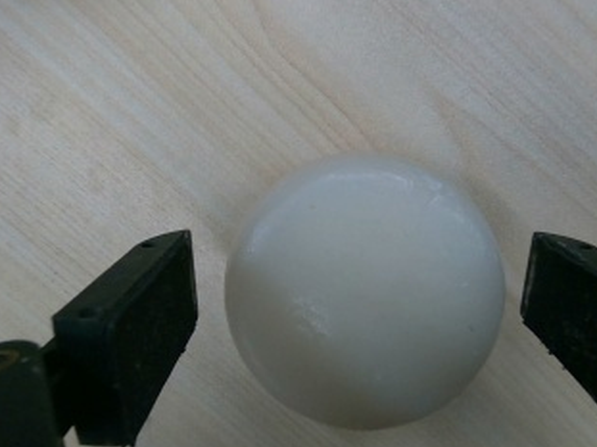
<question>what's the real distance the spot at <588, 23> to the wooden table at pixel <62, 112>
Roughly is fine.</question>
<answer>15 centimeters</answer>
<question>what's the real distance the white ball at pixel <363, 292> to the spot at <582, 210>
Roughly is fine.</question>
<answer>7 centimeters</answer>
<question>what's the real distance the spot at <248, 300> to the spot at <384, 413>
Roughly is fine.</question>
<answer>5 centimeters</answer>
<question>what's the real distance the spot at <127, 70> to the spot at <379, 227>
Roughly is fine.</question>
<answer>9 centimeters</answer>
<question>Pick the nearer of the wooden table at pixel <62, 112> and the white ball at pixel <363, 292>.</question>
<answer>The white ball</answer>
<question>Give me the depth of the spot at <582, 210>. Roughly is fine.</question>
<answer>12 centimeters</answer>
